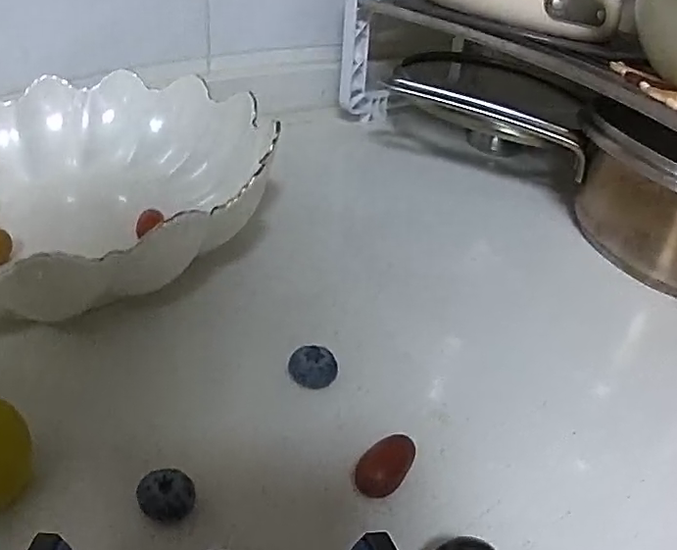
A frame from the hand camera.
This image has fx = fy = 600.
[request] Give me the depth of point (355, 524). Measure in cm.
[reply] 22.2 centimeters
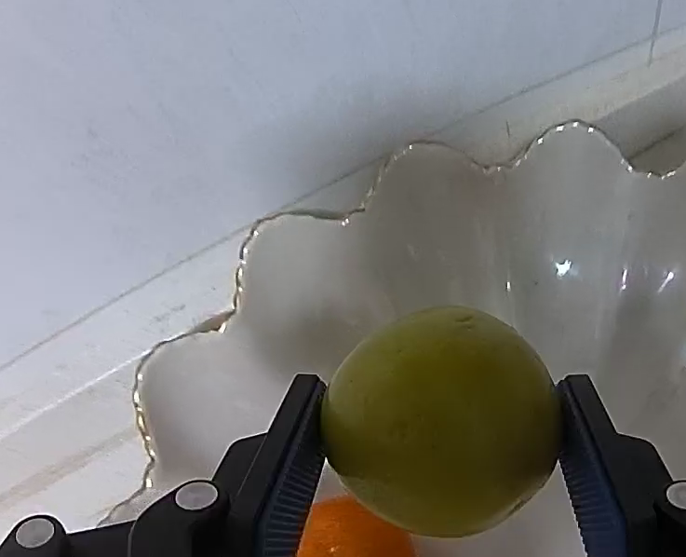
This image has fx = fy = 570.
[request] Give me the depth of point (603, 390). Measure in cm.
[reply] 20.7 centimeters
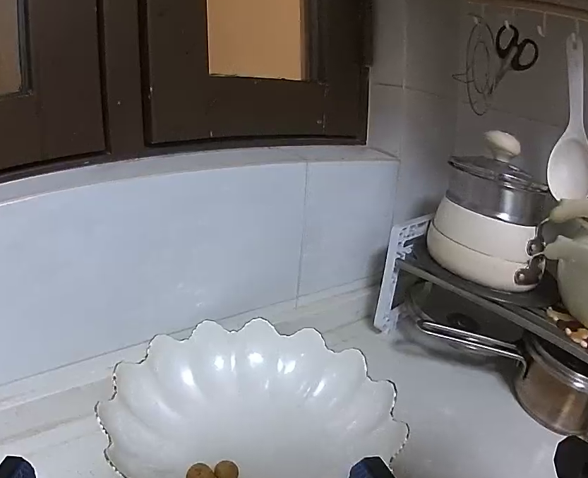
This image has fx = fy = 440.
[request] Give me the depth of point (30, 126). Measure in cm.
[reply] 37.2 centimeters
